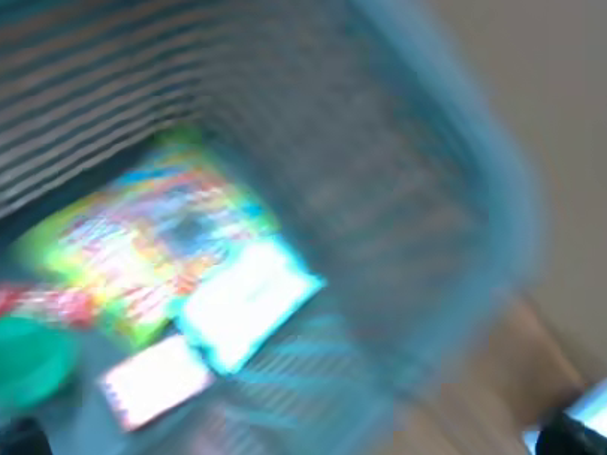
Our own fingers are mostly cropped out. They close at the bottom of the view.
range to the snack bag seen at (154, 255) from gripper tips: 372 mm.
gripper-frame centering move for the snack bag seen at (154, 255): Left 131 mm / down 109 mm.
